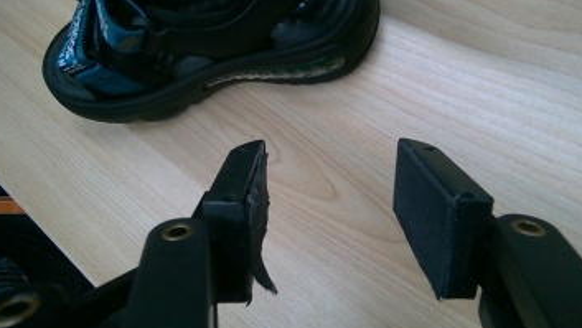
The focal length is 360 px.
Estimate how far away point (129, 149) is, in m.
0.222
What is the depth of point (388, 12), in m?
0.200
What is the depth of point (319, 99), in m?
0.197
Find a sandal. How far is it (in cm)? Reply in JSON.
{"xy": [267, 18], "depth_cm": 15.0}
